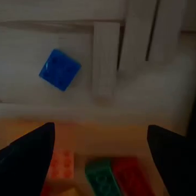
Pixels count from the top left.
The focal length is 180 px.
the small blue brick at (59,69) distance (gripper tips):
92 mm
